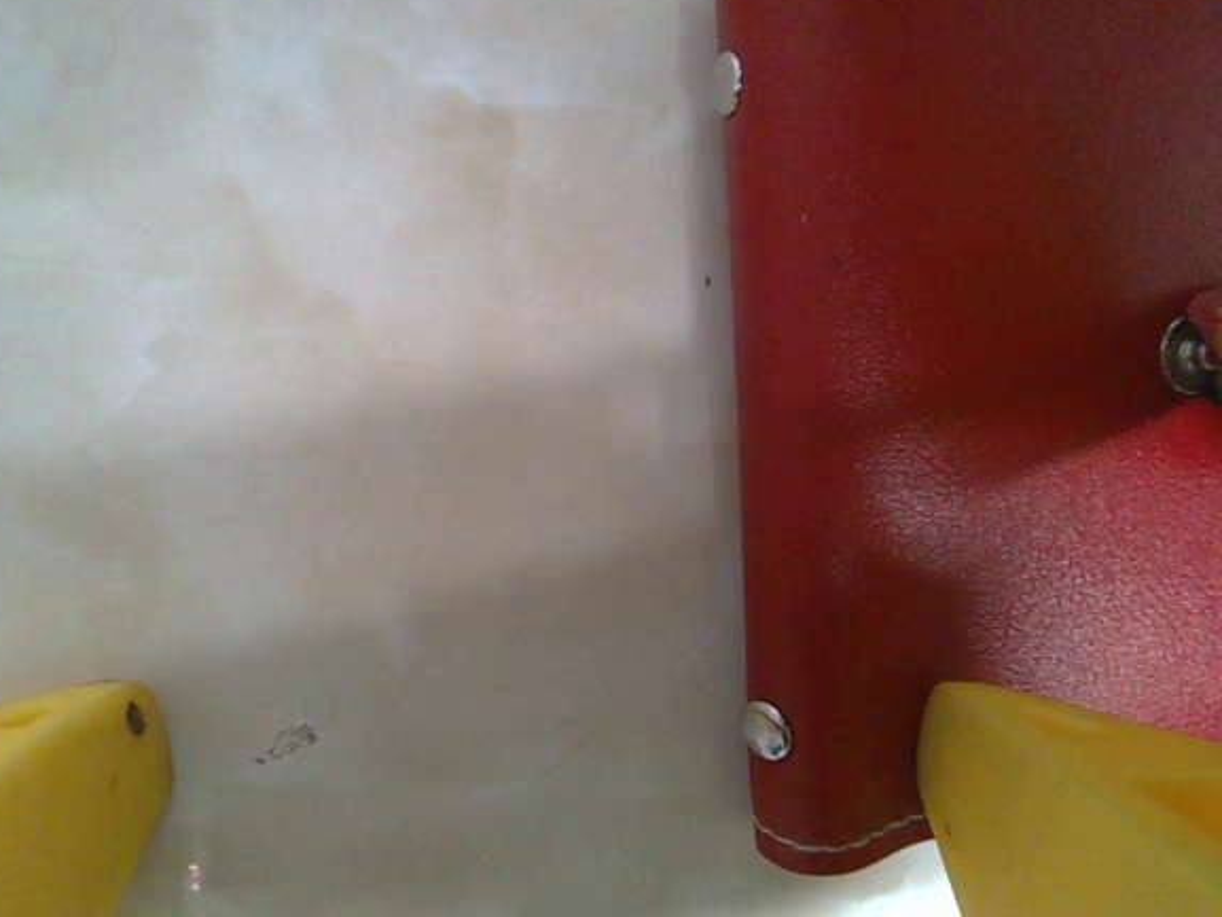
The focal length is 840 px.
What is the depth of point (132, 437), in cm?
9.1
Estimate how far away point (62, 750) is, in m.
0.077
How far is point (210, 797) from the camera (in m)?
0.093
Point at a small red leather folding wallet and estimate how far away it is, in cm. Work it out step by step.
Location: (947, 325)
Endpoints: (738, 387), (1170, 387)
Apparent span = 1170 - 738 = 432 px
True span ~ 4.8 cm
Depth = focal length * true span / apparent span = 840 * 4.8 / 432 = 9.3 cm
